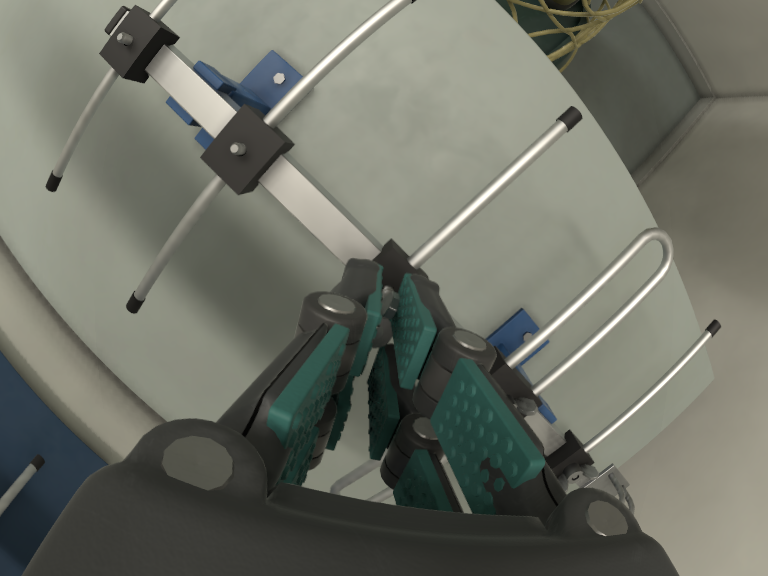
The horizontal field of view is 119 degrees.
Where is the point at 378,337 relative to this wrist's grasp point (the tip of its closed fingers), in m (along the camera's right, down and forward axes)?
(0.001, -0.002, 0.014)

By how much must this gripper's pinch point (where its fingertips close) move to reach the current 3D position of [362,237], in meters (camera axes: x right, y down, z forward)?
(-0.008, -0.048, 0.068)

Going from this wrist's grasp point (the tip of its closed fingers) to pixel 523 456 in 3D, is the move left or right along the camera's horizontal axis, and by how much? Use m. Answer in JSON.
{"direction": "right", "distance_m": 0.027}

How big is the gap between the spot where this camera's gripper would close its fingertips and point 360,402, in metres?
0.25

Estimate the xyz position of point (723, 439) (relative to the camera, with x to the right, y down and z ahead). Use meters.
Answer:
(0.522, 0.233, 0.361)

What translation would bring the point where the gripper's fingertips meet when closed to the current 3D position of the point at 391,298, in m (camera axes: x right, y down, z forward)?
(0.006, -0.017, 0.002)

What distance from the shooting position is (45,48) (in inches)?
8.76

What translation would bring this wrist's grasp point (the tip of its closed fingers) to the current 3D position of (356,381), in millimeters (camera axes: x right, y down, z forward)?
(-24, 71, 226)

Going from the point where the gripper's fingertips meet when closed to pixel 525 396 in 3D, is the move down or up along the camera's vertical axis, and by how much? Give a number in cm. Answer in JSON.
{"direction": "down", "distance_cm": 4.8}

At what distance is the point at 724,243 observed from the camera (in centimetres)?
57.8

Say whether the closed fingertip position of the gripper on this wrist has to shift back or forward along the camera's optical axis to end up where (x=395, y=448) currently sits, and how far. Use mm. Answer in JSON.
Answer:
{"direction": "back", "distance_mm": 29}

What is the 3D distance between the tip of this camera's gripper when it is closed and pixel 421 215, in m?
0.20

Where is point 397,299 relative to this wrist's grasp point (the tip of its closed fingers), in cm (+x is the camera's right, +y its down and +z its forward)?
(0.8, -1.7, 0.1)

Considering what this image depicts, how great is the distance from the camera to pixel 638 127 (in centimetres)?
100.2

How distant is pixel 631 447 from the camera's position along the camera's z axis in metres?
0.41

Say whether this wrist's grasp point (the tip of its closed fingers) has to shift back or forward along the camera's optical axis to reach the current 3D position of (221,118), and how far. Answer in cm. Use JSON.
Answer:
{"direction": "forward", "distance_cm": 4.4}

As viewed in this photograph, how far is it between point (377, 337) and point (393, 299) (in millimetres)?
21

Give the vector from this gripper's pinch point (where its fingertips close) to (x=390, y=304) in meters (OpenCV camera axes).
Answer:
(0.006, -0.015, 0.000)
